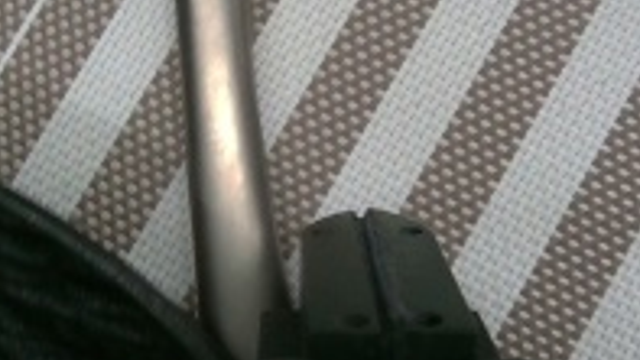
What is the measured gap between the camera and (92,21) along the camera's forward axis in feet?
0.384

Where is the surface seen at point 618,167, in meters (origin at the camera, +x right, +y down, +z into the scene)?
(0.047, -0.002, 0.113)

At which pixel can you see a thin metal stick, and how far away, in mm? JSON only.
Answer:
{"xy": [225, 118], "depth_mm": 111}

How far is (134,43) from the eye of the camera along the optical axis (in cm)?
11.6

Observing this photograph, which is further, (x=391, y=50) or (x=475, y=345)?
(x=391, y=50)

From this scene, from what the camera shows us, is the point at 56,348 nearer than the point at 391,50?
Yes

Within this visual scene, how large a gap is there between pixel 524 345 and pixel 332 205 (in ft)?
0.121

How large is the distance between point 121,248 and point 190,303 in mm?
14

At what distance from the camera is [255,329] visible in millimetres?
89

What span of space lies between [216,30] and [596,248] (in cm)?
6.9

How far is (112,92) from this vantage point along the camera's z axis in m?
0.115

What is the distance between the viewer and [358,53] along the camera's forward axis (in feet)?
0.380

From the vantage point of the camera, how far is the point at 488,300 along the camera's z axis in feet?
0.363

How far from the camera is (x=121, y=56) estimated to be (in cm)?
11.6

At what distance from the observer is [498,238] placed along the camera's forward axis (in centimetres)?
11.2

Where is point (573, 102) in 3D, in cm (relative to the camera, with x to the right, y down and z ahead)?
(4.0, -1.2, 11.5)

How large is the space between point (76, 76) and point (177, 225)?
3.0cm
